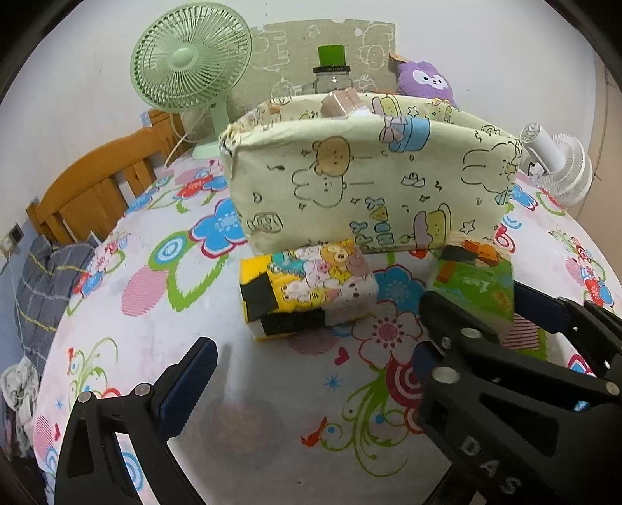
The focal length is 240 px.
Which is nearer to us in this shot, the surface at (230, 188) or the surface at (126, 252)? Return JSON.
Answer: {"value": "surface at (230, 188)"}
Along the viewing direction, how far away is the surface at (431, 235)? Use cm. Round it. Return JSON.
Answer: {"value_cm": 16}
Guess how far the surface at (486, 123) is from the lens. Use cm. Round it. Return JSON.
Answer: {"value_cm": 12}
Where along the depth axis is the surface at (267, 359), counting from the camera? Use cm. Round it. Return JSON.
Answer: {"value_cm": 13}
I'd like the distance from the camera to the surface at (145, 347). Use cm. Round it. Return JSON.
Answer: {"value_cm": 13}
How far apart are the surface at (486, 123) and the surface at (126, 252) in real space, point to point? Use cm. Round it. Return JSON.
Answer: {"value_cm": 38}
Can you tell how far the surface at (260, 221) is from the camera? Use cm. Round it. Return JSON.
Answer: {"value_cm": 14}
